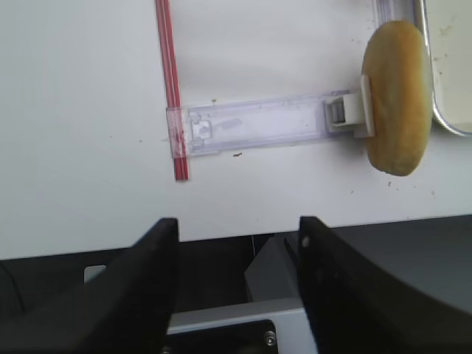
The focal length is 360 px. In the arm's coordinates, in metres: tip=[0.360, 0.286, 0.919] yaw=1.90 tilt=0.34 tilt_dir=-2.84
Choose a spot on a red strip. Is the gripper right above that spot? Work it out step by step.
Red strip: pixel (181, 165)
Going straight down, the gripper lands at: (234, 189)
Error right in the picture ≈ -0.041 m
Error up in the picture ≈ 0.019 m
Picture right, in the arm's axes = (cos(yaw), sin(yaw)) = (cos(1.90), sin(1.90)) = (-0.323, 0.946)
Picture up, in the arm's axes = (-sin(yaw), cos(yaw)) = (-0.946, -0.323)
Move = error right · picture right + error up · picture up = -0.041 · (-0.323, 0.946) + 0.019 · (-0.946, -0.323) = (-0.005, -0.045) m
New position = tip + move = (0.360, 0.286) + (-0.005, -0.045) = (0.355, 0.241) m
Distance to move = √((-0.005)² + (-0.045)²) = 0.045 m
Lined up (within 0.02 m)? 0.045 ≥ 0.02, so no
